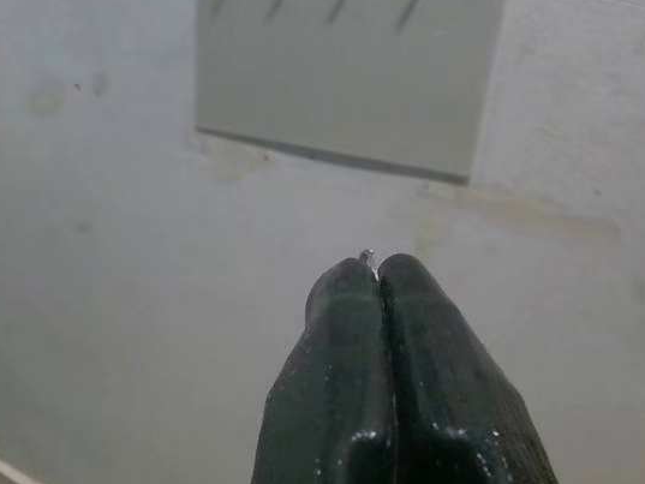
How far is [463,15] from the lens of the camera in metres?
0.38

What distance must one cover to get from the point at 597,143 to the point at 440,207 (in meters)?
0.13

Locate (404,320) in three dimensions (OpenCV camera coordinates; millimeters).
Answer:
(12, 12, 72)

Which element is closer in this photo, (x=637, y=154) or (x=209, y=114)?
(x=637, y=154)

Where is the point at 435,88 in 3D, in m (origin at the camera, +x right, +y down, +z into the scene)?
(0.093, -0.127, 0.403)

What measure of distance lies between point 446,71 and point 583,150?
0.406 feet

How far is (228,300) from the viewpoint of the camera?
0.58 metres

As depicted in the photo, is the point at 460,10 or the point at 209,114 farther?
the point at 209,114

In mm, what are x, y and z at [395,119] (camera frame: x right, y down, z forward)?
(64, -107, 425)

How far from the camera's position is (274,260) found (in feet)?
1.74

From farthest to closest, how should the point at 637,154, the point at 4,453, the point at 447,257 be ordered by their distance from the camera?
the point at 4,453 → the point at 447,257 → the point at 637,154

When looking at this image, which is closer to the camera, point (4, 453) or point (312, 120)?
point (312, 120)

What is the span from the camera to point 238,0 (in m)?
0.46

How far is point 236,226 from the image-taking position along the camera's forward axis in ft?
1.77

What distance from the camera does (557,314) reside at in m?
0.41

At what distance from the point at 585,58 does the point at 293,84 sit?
0.24 meters

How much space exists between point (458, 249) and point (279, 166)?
0.636 ft

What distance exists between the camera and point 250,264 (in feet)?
1.79

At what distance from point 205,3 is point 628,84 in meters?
0.38

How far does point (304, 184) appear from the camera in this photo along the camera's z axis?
0.49m

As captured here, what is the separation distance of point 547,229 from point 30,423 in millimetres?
908

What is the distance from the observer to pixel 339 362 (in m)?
0.06

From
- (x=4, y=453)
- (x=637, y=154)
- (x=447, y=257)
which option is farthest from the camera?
(x=4, y=453)
